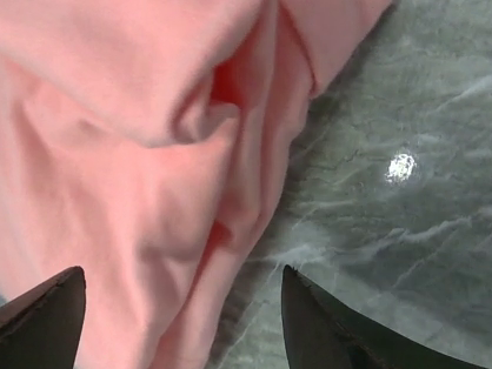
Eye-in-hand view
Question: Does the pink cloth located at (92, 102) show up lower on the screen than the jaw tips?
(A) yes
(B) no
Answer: (B)

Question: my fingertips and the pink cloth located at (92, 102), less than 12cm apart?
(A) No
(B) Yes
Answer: (B)

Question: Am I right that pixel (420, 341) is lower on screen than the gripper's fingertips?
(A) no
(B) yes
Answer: (B)

